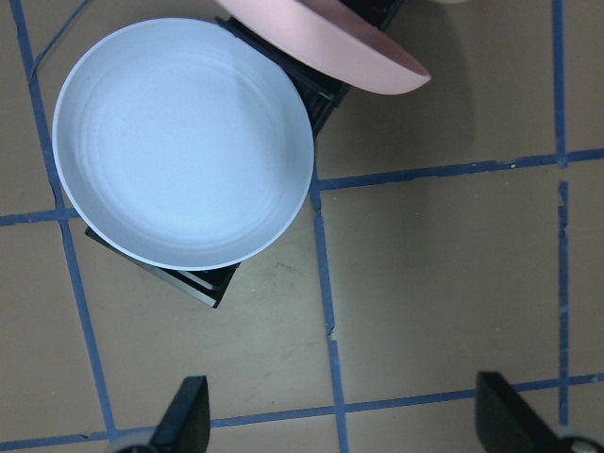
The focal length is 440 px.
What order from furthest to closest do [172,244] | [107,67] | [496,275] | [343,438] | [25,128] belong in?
[343,438], [496,275], [25,128], [172,244], [107,67]

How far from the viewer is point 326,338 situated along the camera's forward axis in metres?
0.449

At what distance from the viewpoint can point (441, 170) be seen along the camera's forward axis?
418mm

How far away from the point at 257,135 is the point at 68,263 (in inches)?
8.79

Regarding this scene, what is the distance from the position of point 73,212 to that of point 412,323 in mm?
350

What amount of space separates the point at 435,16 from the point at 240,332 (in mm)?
352

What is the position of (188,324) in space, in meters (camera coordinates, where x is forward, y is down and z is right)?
(0.441, 0.097, -0.117)

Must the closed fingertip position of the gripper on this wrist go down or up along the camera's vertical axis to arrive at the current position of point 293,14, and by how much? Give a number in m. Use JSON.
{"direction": "up", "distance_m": 0.166}

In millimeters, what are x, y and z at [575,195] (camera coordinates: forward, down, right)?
(427, -32, 264)

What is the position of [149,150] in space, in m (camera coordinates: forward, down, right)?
(0.377, -0.067, -0.133)

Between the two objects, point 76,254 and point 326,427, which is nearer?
point 76,254

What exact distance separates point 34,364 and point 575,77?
0.596 metres

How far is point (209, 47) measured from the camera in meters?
0.363

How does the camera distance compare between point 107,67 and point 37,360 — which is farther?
point 37,360

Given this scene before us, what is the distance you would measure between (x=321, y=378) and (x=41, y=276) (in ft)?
0.973

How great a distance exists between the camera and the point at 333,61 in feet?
0.790

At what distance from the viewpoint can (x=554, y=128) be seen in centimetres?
41.3

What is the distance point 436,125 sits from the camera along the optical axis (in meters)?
0.410

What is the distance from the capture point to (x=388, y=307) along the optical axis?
444 millimetres

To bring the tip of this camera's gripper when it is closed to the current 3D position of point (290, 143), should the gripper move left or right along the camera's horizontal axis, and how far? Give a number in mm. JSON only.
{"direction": "left", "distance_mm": 25}

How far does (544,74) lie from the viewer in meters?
0.403

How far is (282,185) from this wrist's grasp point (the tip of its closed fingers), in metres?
0.245

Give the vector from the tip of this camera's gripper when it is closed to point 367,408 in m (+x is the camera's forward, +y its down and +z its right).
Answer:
(0.305, 0.134, 0.055)

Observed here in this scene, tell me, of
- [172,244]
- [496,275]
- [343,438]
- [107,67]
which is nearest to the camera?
[107,67]

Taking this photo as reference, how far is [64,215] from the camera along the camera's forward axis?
0.416 meters

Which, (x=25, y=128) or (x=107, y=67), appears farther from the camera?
(x=25, y=128)

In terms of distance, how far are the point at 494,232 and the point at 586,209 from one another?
3.65 inches
